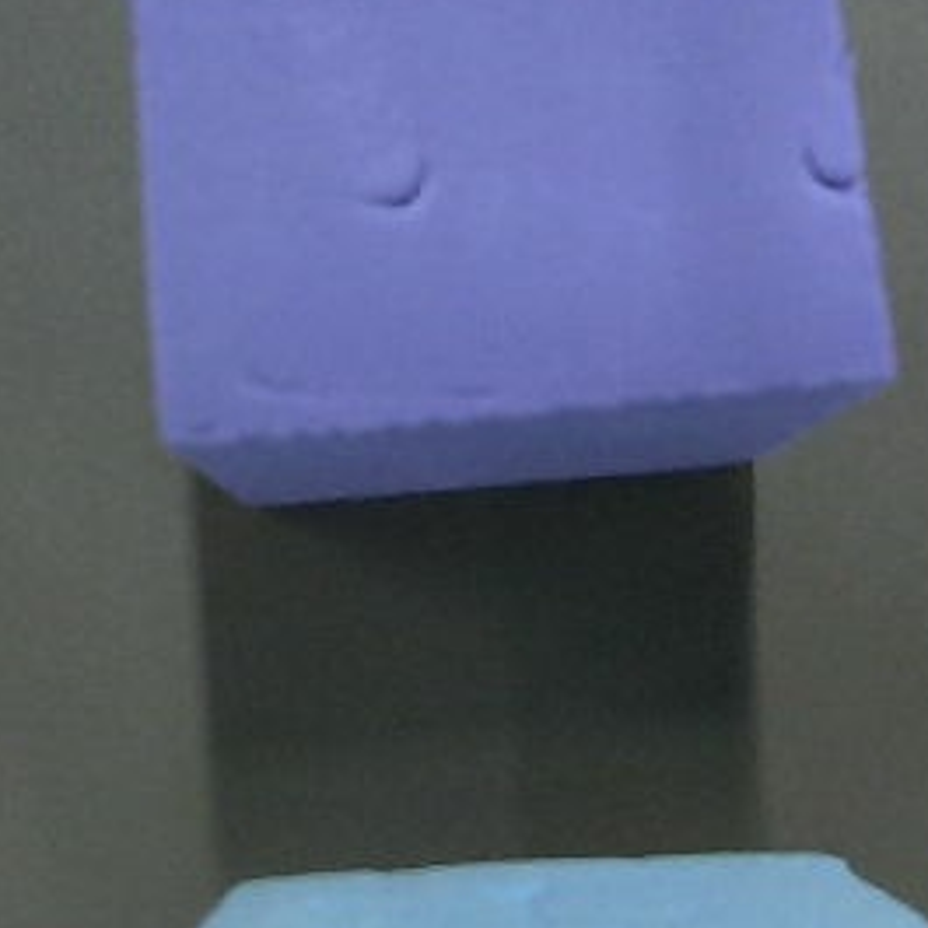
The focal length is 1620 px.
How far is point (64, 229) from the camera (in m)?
0.20
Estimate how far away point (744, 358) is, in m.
0.13
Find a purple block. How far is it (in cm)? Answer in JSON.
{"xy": [492, 120], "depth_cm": 13.7}
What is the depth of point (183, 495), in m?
0.19
